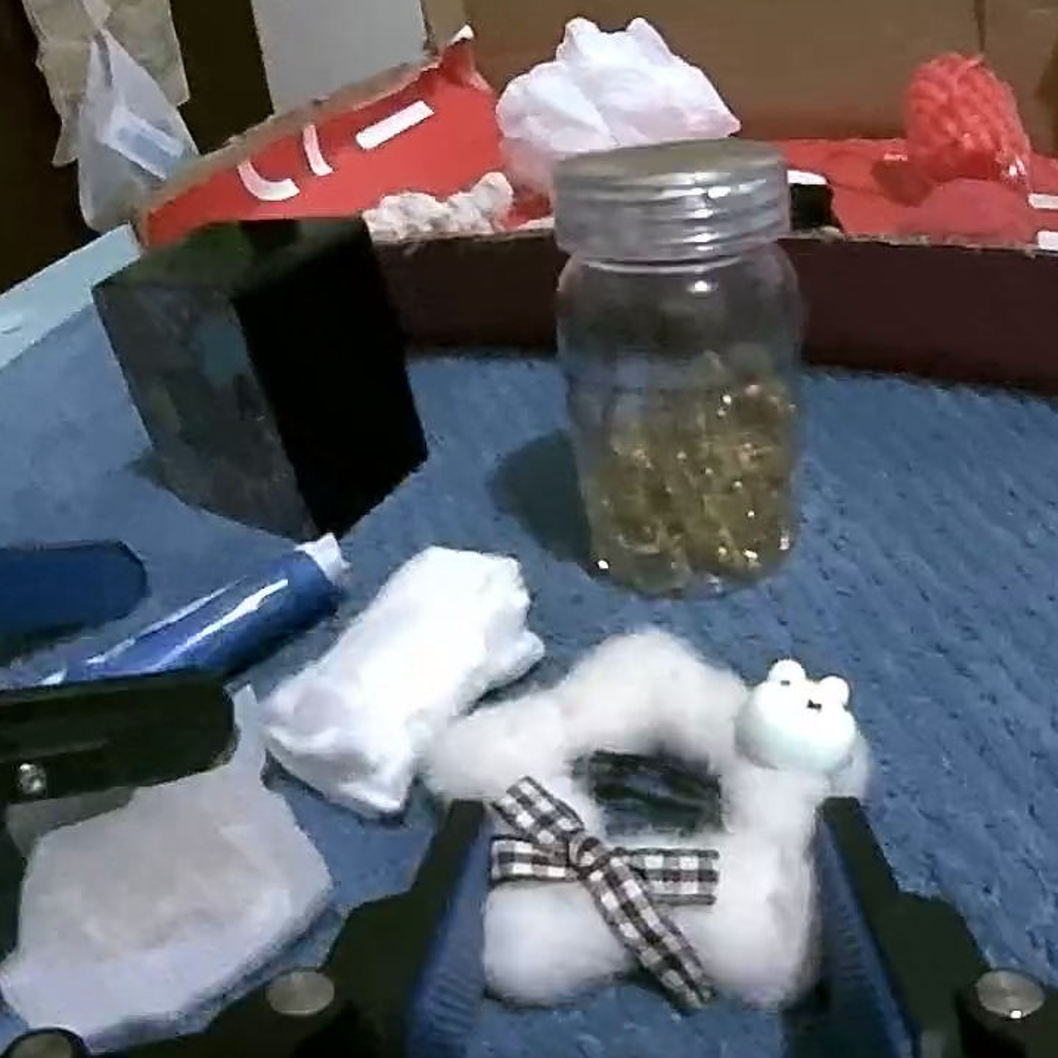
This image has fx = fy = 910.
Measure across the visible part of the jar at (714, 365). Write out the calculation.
Real size ≈ 4.0 cm
Endpoints: (566, 377), (798, 359)
Size in the image = sqrt((798 - 566)^2 + (377 - 359)^2) = 233 px
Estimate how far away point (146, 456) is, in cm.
24.2
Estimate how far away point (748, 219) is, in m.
0.131
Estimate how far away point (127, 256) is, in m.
0.507
